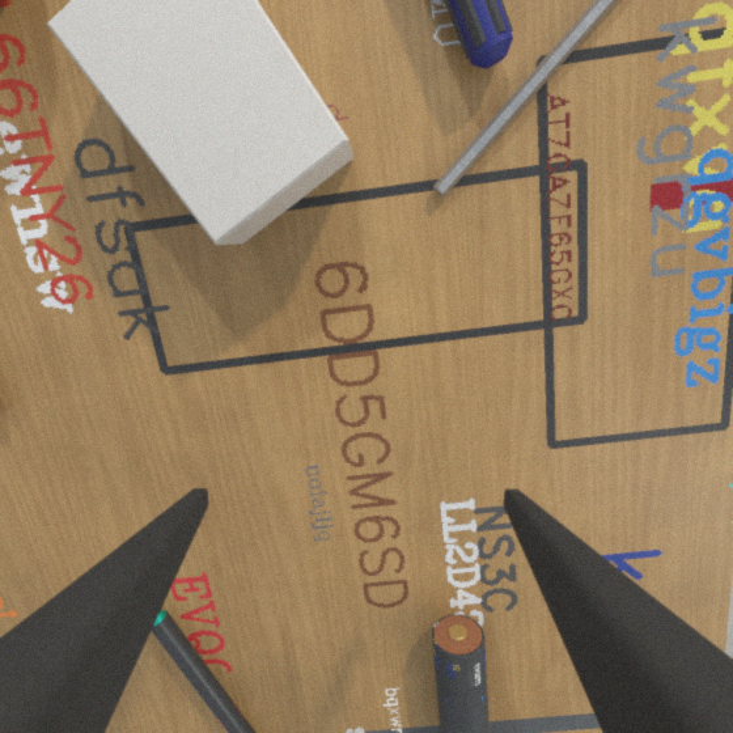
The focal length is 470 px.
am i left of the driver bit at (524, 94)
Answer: yes
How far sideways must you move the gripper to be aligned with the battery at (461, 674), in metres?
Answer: 0.040m to the right
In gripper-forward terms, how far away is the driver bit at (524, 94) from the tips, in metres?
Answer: about 0.050m
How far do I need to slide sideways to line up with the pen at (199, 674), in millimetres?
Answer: 68mm to the left
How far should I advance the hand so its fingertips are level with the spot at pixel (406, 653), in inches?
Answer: about 2.1in
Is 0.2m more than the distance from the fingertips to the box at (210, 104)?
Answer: yes
